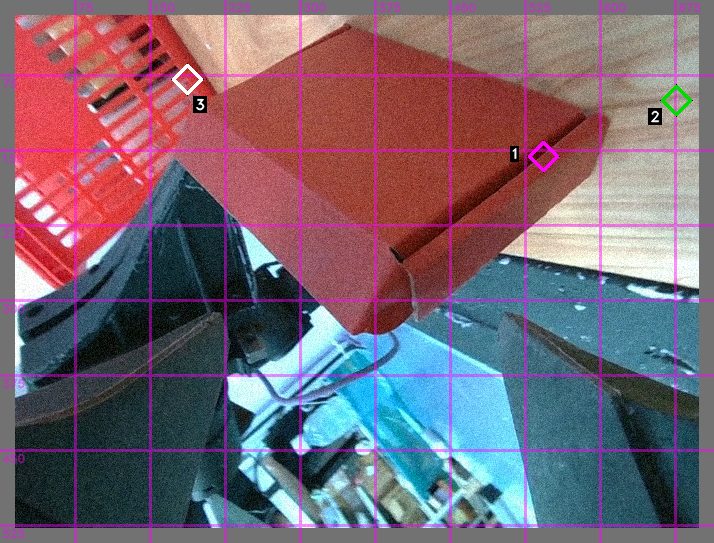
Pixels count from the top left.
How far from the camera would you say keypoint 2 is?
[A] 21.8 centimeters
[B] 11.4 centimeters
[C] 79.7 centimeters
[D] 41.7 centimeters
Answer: B
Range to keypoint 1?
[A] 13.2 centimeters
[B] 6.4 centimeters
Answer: A
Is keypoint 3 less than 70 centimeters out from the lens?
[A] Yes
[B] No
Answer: A
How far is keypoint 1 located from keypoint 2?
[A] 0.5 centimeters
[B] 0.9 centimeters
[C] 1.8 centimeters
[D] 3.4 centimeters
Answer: D
